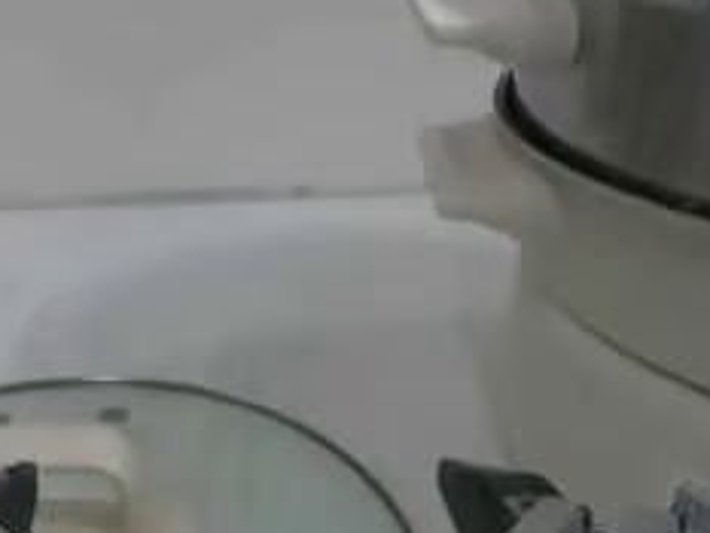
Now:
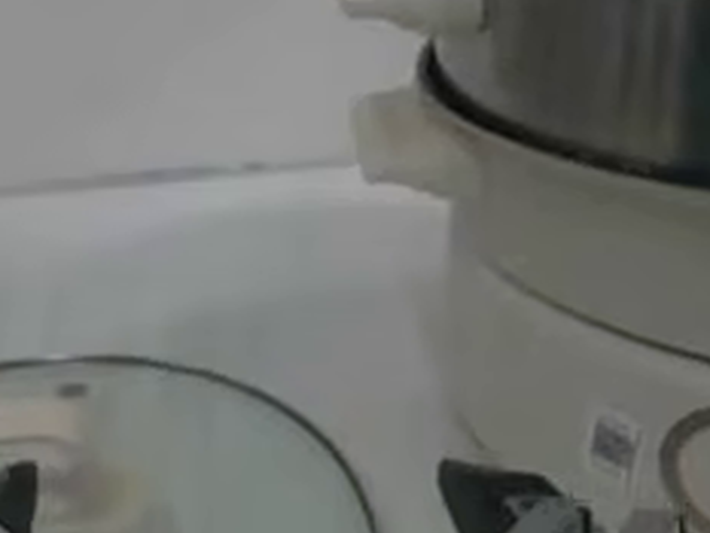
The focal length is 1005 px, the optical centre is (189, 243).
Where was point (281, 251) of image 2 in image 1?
[330, 279]
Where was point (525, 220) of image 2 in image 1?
[608, 267]
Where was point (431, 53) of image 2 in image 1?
[509, 85]
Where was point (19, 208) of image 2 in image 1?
[61, 220]
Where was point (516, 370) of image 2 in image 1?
[587, 423]
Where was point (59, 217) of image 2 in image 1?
[101, 232]
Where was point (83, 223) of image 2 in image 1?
[126, 239]
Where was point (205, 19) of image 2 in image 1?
[261, 37]
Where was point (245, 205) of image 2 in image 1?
[292, 229]
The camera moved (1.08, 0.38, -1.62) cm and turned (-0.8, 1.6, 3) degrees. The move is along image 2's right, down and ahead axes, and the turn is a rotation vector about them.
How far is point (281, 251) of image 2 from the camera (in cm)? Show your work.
Match in image 1: (330, 279)
Lens distortion: small
Corrected for the turn = (330, 279) rotated by (0.8, -1.6, -3) degrees = (303, 258)
Disparity in x = 303 − 281 = 22 px
Pixels from centre = 303 − 189 = 114 px
Depth = (focal length × move right − pixels from centre × move ahead) / disparity = (1005 × 1.08 − 114 × (-1.62)) / 22 = (1085.4 − (-184.68)) / 22 = 1270.08 / 22 = 57.7 cm
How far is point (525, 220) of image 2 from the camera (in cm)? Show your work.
Match in image 1: (608, 267)
Lens distortion: small
Corrected for the turn = (608, 267) rotated by (0.8, -1.6, -3) degrees = (576, 232)
Disparity in x = 576 − 525 = 51 px
Pixels from centre = 576 − 189 = 387 px
Depth = (focal length × move right − pixels from centre × move ahead) / disparity = (1005 × 1.08 − 387 × (-1.62)) / 51 = (1085.4 − (-626.94)) / 51 = 1712.34 / 51 = 33.6 cm
